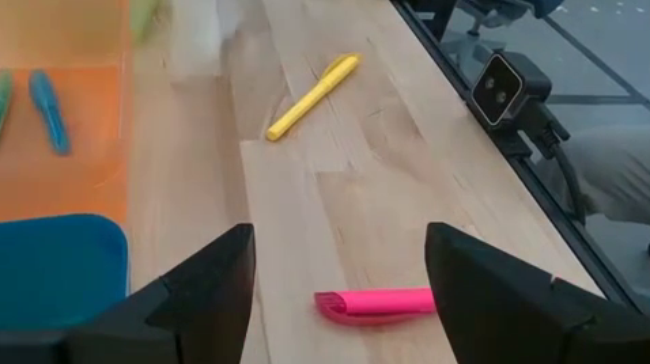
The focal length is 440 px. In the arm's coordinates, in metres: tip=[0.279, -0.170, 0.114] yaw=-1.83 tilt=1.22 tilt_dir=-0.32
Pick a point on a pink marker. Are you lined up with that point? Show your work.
Pink marker: at (375, 306)
Spot straight below the gripper: below the image
Error right in the image ~ 0.042 m
Error up in the image ~ 0.052 m
Image right, in the arm's axes = (cos(yaw), sin(yaw)) = (cos(-1.83), sin(-1.83)) = (-0.256, -0.967)
Image up, in the arm's axes = (-sin(yaw), cos(yaw)) = (0.967, -0.256)
Move = error right * image right + error up * image up = 0.042 * (-0.256, -0.967) + 0.052 * (0.967, -0.256) = (0.040, -0.054) m
Goal = tip + move = (0.279, -0.170) + (0.040, -0.054) = (0.319, -0.224) m
Length of the move = sqrt(0.040**2 + (-0.054)**2) = 0.067 m
Lined up (within 0.02 m)? 0.067 >= 0.02, so no
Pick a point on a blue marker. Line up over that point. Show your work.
Blue marker: at (49, 113)
Spot straight below the gripper: below the image
Error right in the image ~ -0.164 m
Error up in the image ~ 0.171 m
Image right, in the arm's axes = (cos(yaw), sin(yaw)) = (cos(-1.83), sin(-1.83)) = (-0.256, -0.967)
Image up, in the arm's axes = (-sin(yaw), cos(yaw)) = (0.967, -0.256)
Move = error right * image right + error up * image up = -0.164 * (-0.256, -0.967) + 0.171 * (0.967, -0.256) = (0.207, 0.115) m
Goal = tip + move = (0.279, -0.170) + (0.207, 0.115) = (0.486, -0.055) m
Length of the move = sqrt(0.207**2 + 0.115**2) = 0.237 m
Lined up already (within 0.02 m)? 0.237 >= 0.02, so no
